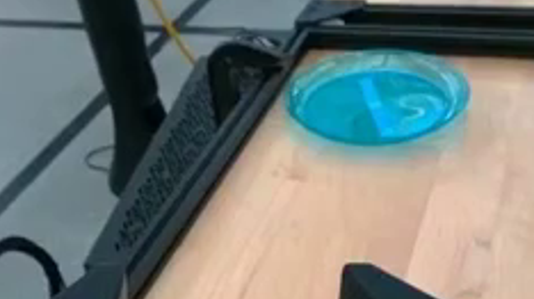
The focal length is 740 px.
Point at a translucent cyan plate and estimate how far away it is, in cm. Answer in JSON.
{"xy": [373, 97], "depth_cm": 65.8}
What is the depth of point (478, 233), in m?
0.499
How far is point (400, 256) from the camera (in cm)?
49.6
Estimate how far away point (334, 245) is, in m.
0.515
